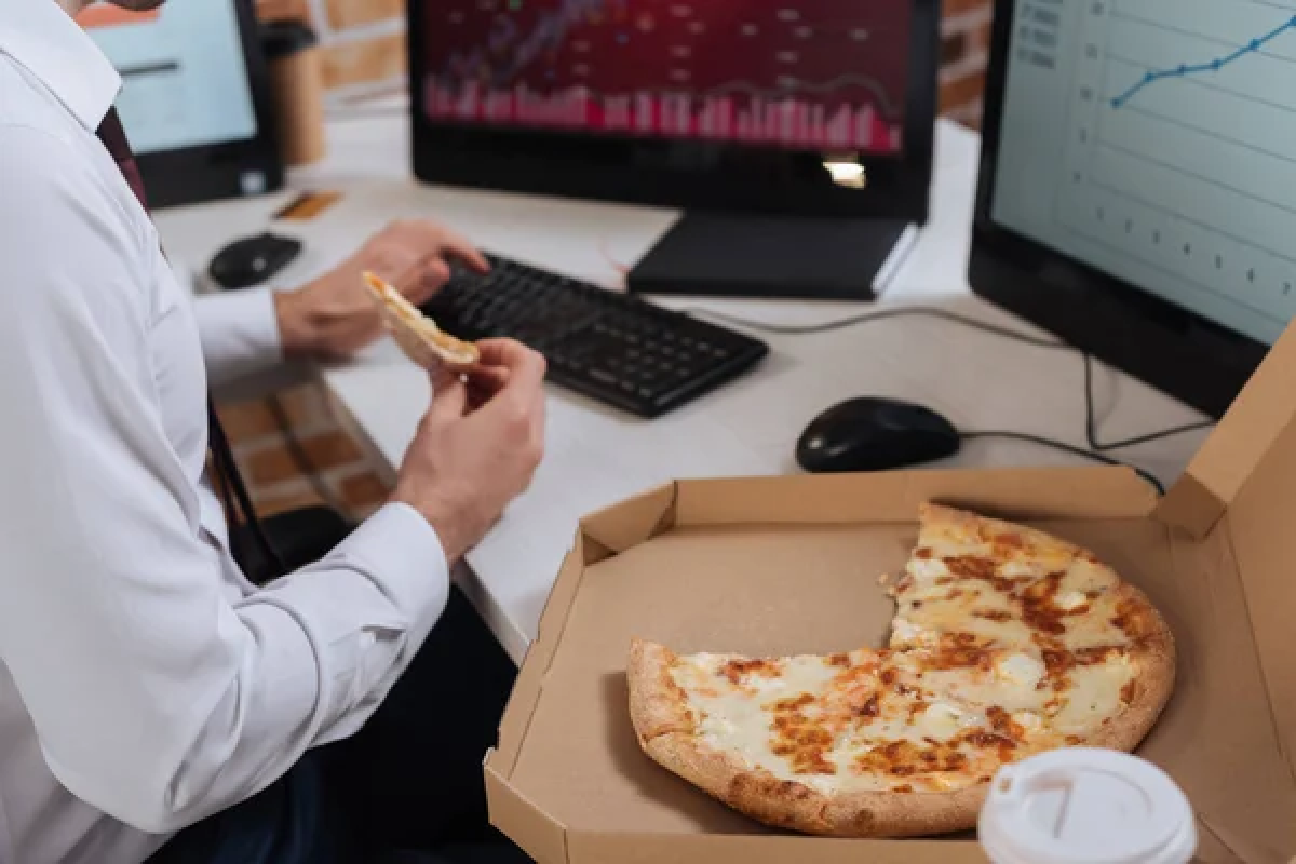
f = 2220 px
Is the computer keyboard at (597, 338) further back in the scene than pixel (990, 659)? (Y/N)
Y
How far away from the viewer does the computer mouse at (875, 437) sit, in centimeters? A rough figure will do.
Maybe 147cm.
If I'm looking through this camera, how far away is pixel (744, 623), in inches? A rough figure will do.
Roughly 52in from the viewpoint.
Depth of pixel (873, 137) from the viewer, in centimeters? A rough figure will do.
Close to 184cm.
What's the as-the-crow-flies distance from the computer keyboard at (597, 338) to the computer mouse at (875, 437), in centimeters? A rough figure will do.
29cm
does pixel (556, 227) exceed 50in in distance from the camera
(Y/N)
Y
